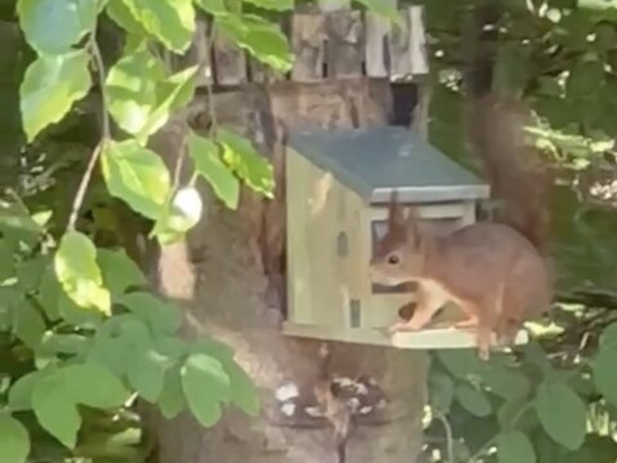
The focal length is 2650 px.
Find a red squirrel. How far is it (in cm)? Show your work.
Pixel: (479, 249)
Endpoints: (459, 326), (490, 56)
Apparent span = √((490 - 459)² + (326 - 56)²) = 272 px
Real span ≈ 28.4 cm
Depth = focal length · real span / apparent span = 2650 · 28.4 / 272 = 276.7 cm
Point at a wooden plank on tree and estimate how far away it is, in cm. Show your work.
Pixel: (308, 45)
Endpoints: (307, 8), (308, 81)
Apparent span = √((308 - 307)² + (81 - 8)²) = 73 px
Real span ≈ 7.8 cm
Depth = focal length · real span / apparent span = 2650 · 7.8 / 73 = 283.2 cm
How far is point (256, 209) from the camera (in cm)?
288.8
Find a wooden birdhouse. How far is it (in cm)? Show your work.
Pixel: (353, 225)
Endpoints: (351, 341), (379, 127)
Apparent span = √((379 - 351)² + (341 - 127)²) = 216 px
Real span ≈ 22.9 cm
Depth = focal length · real span / apparent span = 2650 · 22.9 / 216 = 280.9 cm
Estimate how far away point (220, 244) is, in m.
2.912
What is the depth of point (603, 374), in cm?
301.8
